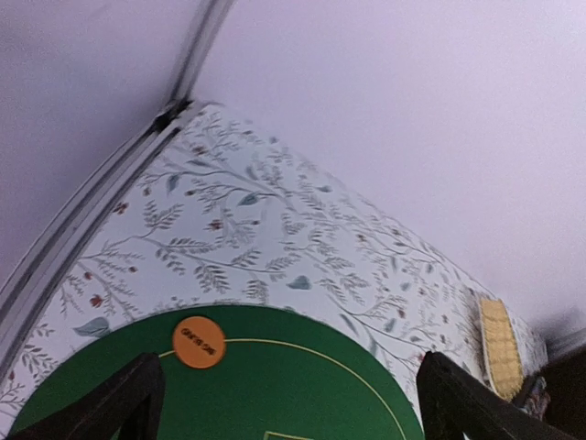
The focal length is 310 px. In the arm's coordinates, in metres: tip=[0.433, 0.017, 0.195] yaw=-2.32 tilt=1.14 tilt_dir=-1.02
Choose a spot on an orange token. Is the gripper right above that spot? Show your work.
Orange token: pixel (199, 343)
Spot straight below the gripper: (177, 388)
Offset right in the picture ≈ 0.015 m
Offset up in the picture ≈ 0.044 m
Picture right, in the arm's axes = (cos(yaw), sin(yaw)) = (cos(-2.32), sin(-2.32)) = (-0.681, -0.732)
Picture up, in the arm's axes = (-sin(yaw), cos(yaw)) = (0.732, -0.681)
Move = offset right × picture right + offset up × picture up = 0.015 × (-0.681, -0.732) + 0.044 × (0.732, -0.681) = (0.022, -0.041) m
Goal = tip + move = (0.433, 0.017) + (0.022, -0.041) = (0.455, -0.024) m
Distance to move = √(0.022² + (-0.041)²) = 0.047 m
Lined up (within 0.02 m)? 0.047 ≥ 0.02, so no
